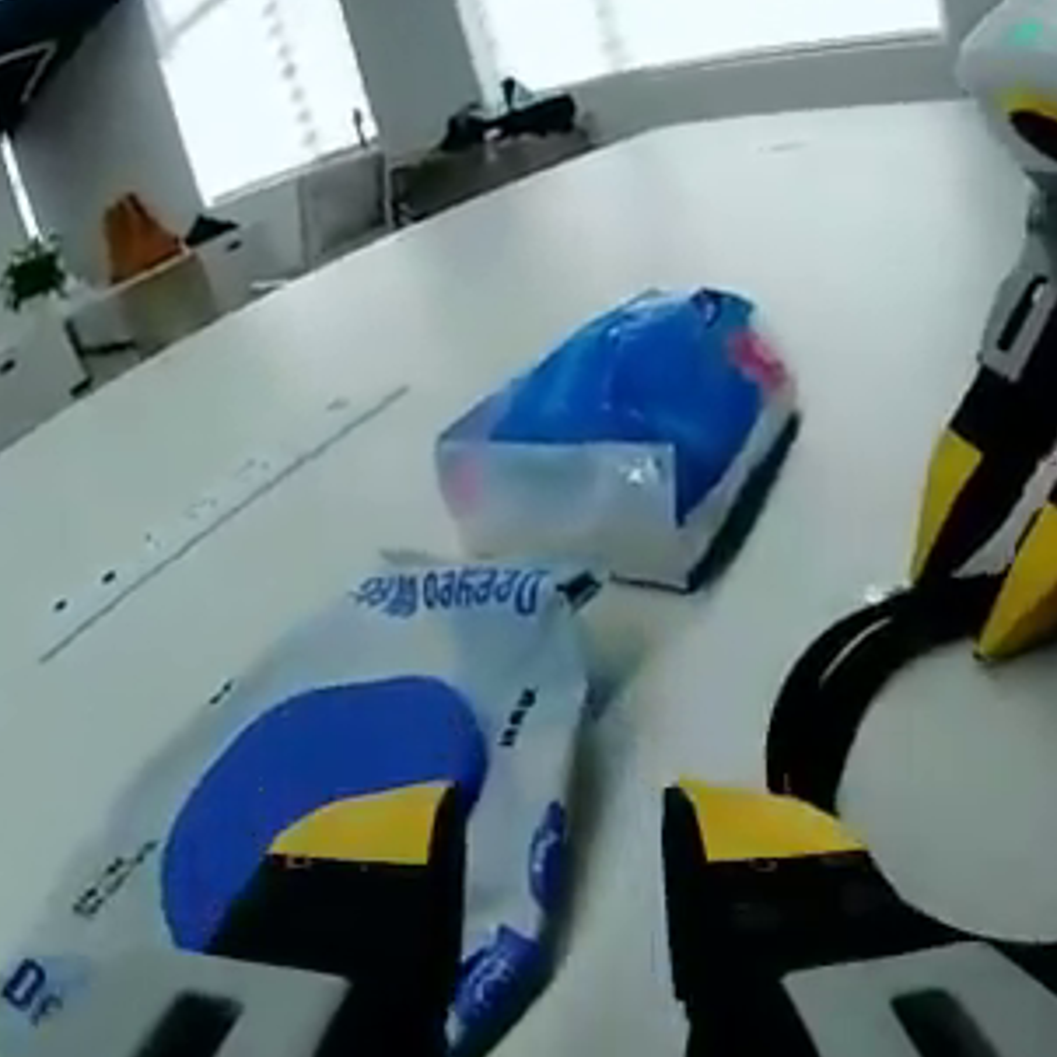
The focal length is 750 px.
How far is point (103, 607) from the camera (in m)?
0.323
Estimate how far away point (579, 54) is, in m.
2.547
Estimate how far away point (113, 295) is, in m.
3.003
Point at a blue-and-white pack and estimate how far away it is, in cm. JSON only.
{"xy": [614, 456], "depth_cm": 24.0}
